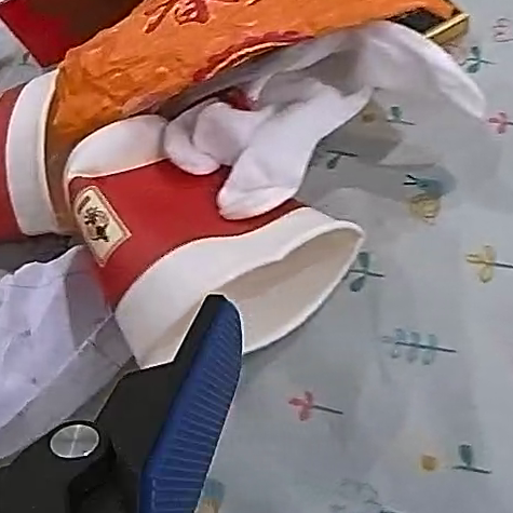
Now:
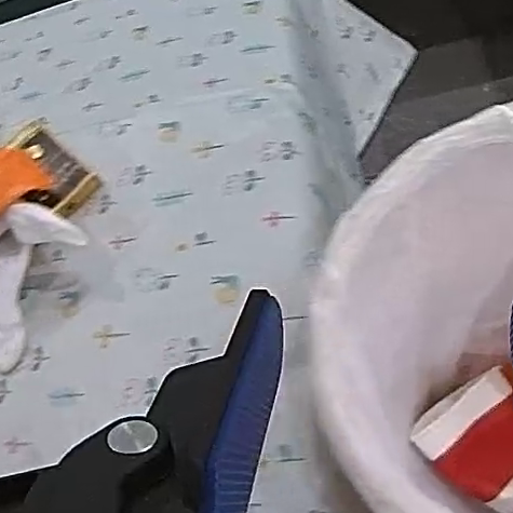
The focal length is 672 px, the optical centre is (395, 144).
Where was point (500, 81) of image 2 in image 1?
out of view
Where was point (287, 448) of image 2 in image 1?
out of view
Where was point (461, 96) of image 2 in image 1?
out of view
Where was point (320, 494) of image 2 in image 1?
out of view
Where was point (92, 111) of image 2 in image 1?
out of view
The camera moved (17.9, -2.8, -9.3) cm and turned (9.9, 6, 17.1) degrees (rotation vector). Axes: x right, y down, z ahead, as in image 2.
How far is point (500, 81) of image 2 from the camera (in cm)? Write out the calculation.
In image 1: out of view, so can't triangulate
Depth by eye ≈ 105.8 cm
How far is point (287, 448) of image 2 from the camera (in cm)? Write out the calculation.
In image 1: out of view, so can't triangulate
Depth by eye ≈ 26.8 cm
